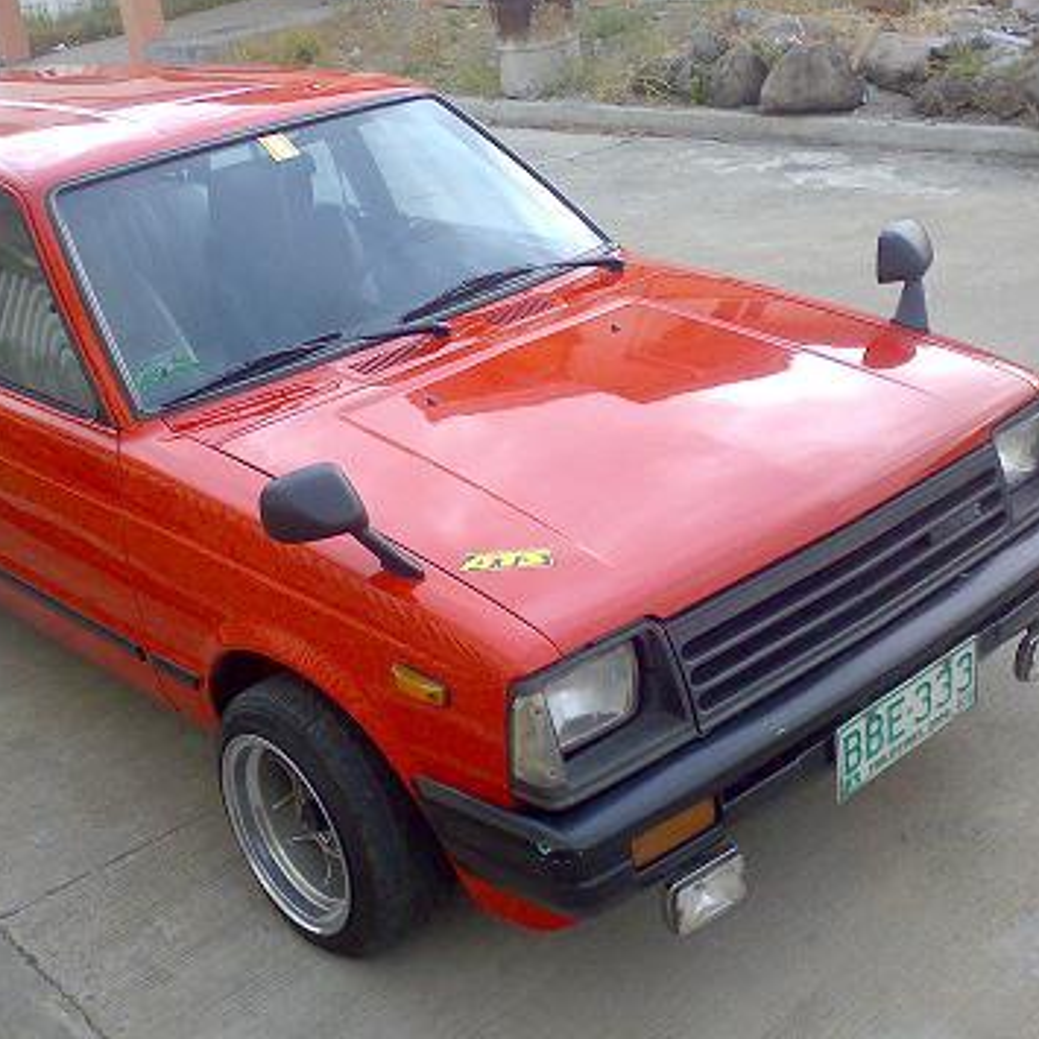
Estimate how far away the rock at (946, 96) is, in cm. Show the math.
Edges: (913, 97), (972, 97)
True span ~ 35.0 cm
Span in the image = 972 - 913 = 59 px
Focal length ~ 1550 px
Distance from the camera = focal length * true span / span in the image = 1550 * 35.0 / 59 = 919.5 cm
